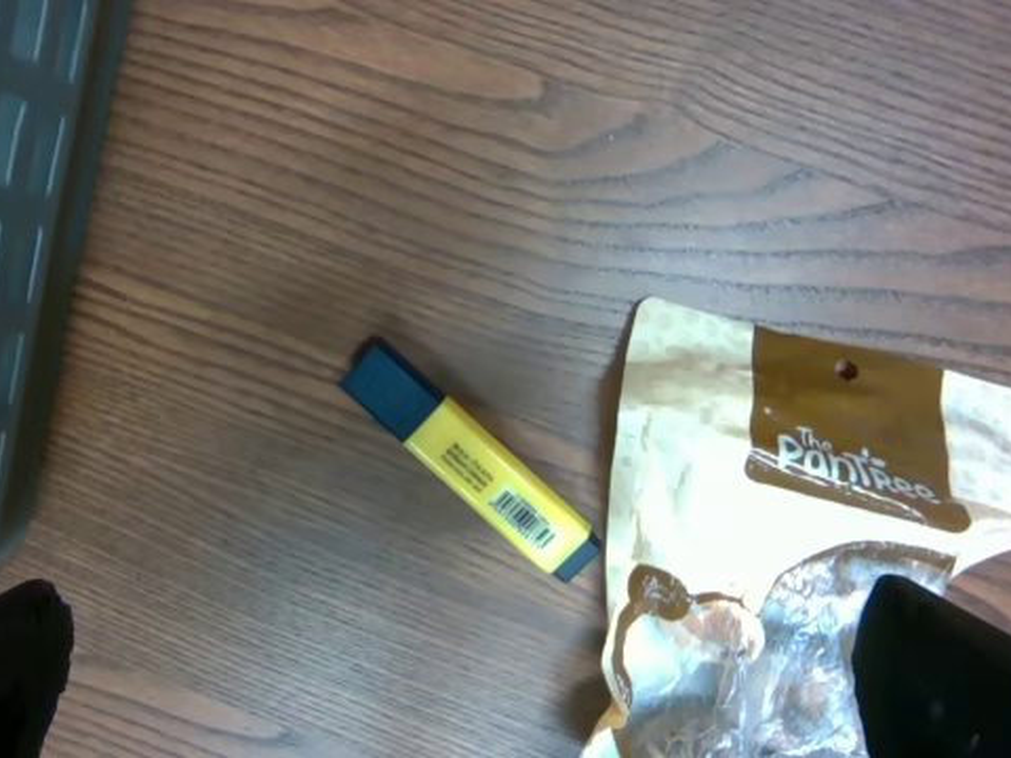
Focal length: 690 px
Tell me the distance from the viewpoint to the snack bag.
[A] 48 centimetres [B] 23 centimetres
B
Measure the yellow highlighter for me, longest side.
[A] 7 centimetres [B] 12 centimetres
B
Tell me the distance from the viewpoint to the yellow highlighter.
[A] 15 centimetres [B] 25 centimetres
B
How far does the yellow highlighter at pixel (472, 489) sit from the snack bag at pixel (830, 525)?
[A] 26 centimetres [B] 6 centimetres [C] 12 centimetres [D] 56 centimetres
C
